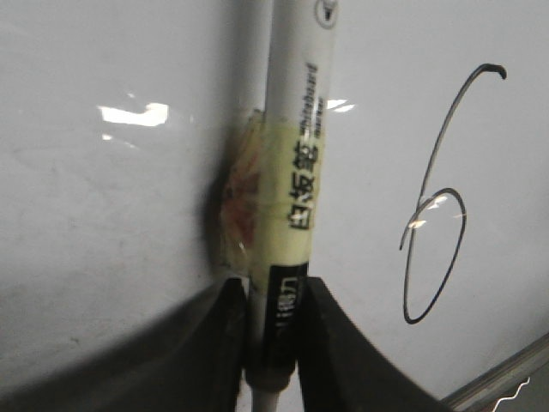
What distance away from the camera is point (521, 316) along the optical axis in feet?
0.819

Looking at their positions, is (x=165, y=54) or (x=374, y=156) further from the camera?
(x=374, y=156)

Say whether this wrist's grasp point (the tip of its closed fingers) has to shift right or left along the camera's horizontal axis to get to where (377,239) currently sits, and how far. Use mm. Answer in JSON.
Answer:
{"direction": "right", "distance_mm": 40}

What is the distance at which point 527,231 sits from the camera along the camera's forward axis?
22.8 cm

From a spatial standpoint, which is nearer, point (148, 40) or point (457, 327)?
point (148, 40)

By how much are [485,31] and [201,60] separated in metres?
0.122

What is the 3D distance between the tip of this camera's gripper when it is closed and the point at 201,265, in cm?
2.4

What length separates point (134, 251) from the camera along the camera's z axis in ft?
0.367

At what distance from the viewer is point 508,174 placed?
0.204m

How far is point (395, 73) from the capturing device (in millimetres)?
149

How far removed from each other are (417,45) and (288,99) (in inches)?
3.39

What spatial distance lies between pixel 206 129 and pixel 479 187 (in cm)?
13.8

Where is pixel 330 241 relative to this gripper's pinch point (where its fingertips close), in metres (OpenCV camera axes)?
(0.020, -0.014, 0.035)

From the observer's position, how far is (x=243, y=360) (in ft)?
0.314

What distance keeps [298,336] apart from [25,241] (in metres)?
0.066

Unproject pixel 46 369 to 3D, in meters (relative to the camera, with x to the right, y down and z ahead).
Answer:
(-0.057, 0.045, 0.107)

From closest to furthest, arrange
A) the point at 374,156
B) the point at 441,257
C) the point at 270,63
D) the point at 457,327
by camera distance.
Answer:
the point at 270,63, the point at 374,156, the point at 441,257, the point at 457,327

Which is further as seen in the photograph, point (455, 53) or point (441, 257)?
point (441, 257)

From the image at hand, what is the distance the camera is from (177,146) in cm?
11.1

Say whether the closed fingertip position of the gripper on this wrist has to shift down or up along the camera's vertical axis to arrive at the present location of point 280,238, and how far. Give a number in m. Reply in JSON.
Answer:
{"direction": "up", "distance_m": 0.022}

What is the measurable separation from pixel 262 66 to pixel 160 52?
28mm

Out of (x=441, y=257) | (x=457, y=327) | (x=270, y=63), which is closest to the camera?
(x=270, y=63)

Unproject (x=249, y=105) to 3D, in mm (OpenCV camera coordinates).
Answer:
(-7, -23, 118)

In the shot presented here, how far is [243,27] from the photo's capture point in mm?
112

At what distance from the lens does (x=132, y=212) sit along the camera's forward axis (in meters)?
0.109

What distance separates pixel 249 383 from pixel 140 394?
0.126 ft

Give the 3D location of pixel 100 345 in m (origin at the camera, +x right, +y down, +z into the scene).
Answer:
(-0.046, 0.041, 0.113)
